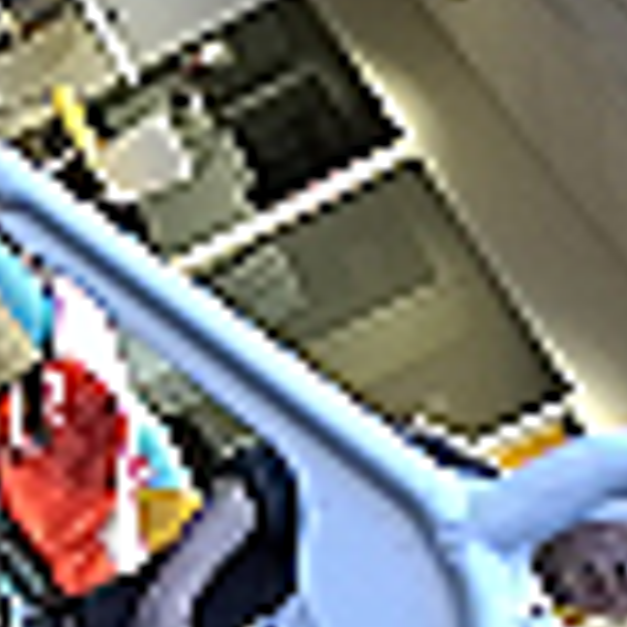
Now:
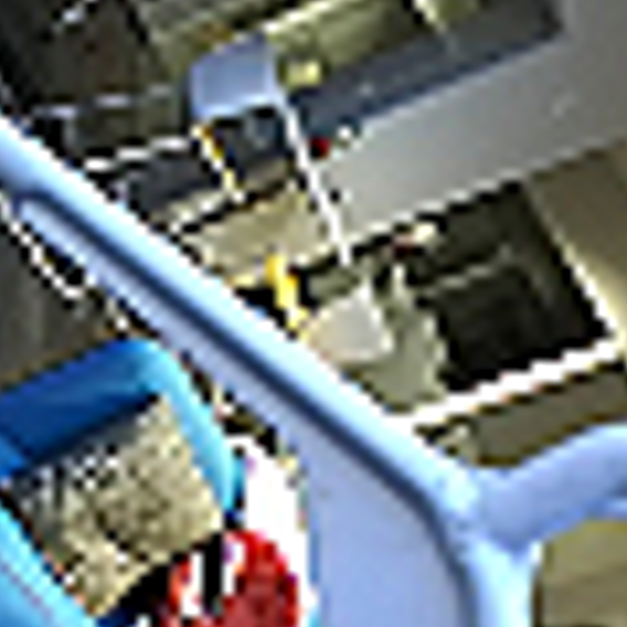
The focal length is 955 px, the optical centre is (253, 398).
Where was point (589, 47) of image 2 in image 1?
out of view
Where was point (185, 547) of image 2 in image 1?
[3, 381]
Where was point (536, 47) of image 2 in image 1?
out of view
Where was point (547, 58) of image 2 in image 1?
out of view
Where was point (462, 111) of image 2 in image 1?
out of view
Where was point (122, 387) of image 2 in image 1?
out of view
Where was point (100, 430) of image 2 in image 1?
out of view
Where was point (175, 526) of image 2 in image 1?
out of view
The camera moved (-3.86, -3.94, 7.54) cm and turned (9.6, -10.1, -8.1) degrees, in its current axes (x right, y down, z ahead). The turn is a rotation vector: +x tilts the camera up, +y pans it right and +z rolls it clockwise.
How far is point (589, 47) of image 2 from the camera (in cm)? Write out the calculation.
Match in image 1: out of view, so can't triangulate
Estimated depth ≈ 375.7 cm
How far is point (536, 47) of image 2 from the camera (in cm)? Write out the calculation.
Match in image 1: out of view, so can't triangulate
Estimated depth ≈ 371.9 cm
